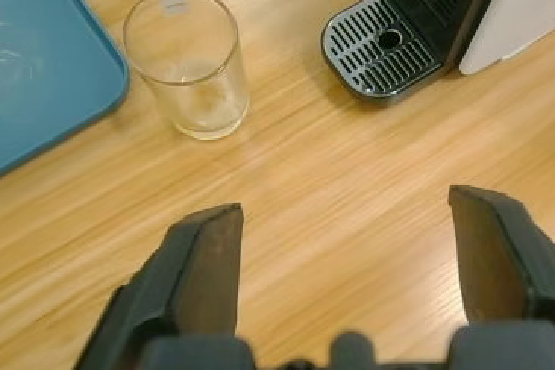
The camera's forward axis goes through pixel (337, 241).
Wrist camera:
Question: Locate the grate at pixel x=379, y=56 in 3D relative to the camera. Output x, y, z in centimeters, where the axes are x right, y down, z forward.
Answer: (3.3, -14.7, 35.8)

